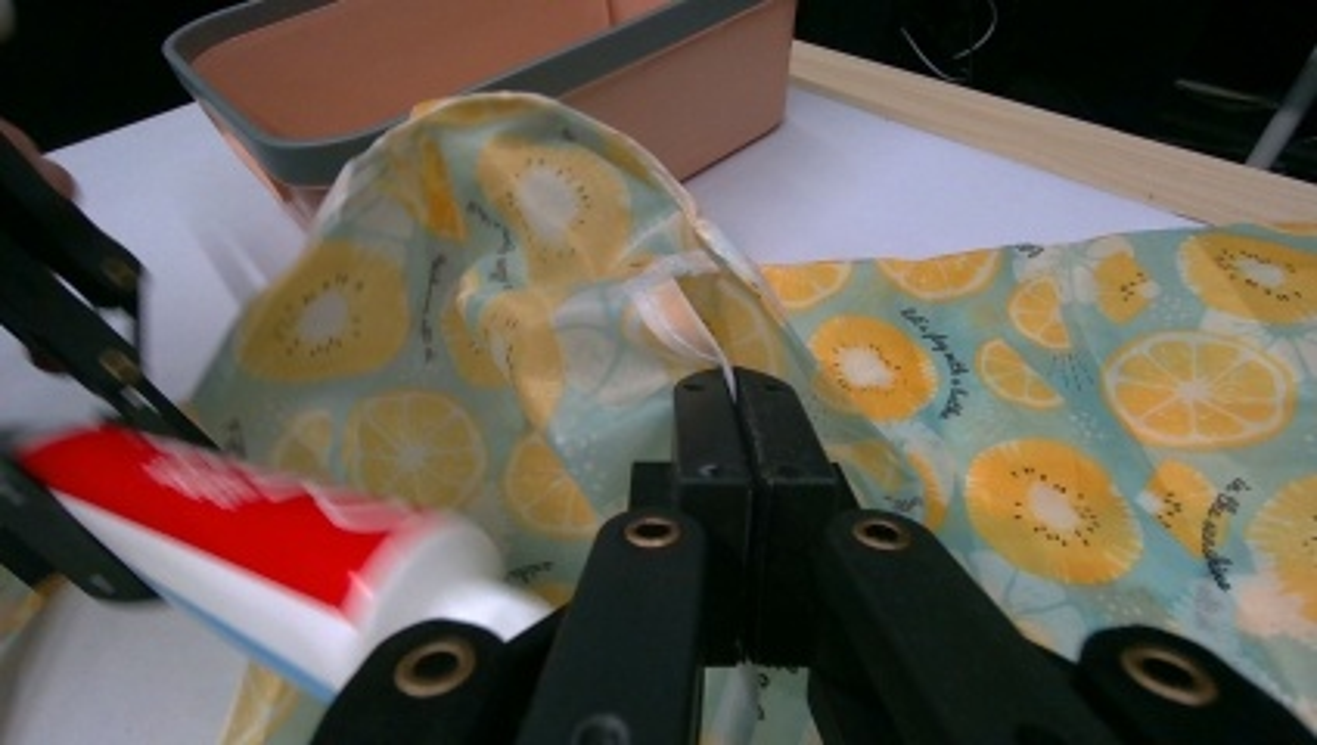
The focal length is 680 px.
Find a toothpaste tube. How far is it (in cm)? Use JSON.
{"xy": [309, 566], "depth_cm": 10.1}
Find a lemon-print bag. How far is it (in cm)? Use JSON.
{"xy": [1054, 392], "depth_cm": 21.9}
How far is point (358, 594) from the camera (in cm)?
9.1
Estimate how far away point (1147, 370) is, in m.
0.217
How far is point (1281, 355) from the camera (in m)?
0.209
